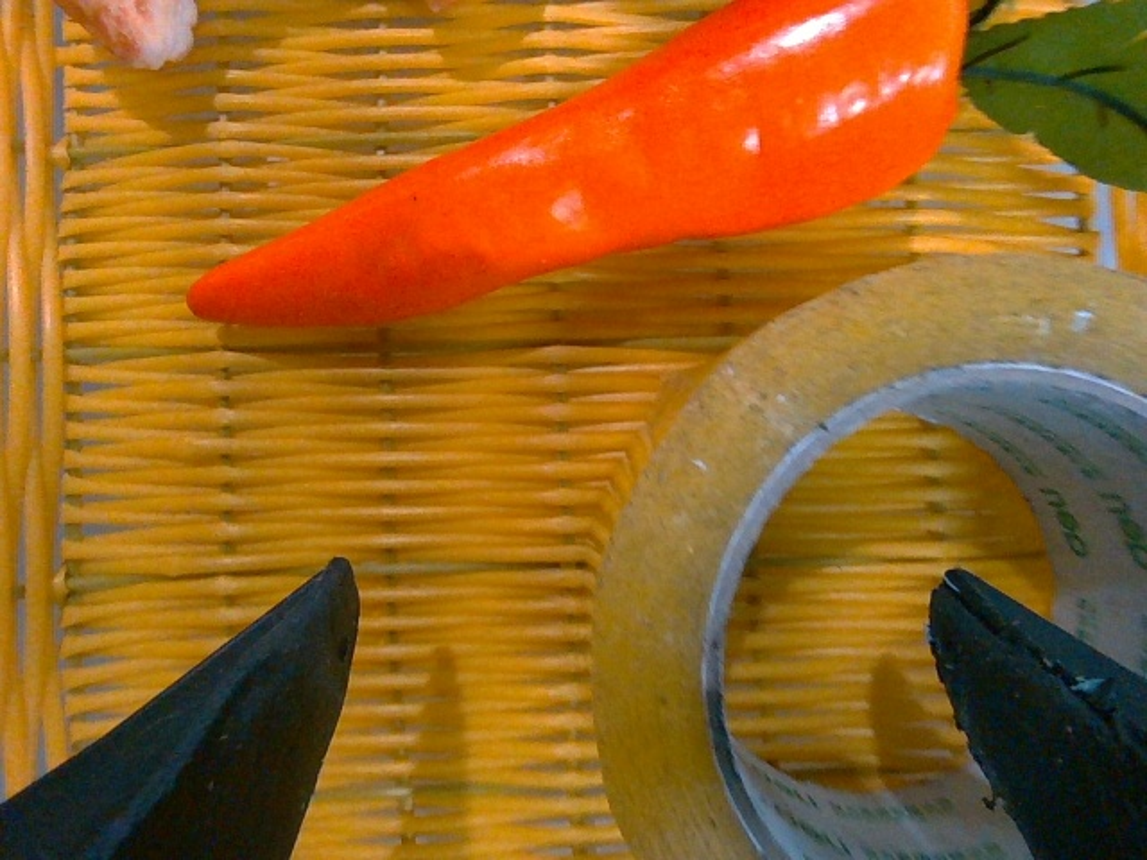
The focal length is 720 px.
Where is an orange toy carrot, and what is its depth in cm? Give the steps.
Position in the image: (782, 111)
Edges: (309, 224), (960, 63)
Span in the image = sqrt((960 - 309)^2 + (224 - 63)^2) = 671 px
Physical span: about 11.0 cm
Depth = focal length * physical span / span in the image = 720 * 11.0 / 671 = 11.8 cm
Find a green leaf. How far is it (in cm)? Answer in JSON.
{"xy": [1061, 76], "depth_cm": 11.8}
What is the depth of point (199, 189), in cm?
14.5
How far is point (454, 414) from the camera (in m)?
0.145
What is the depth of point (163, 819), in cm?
6.1
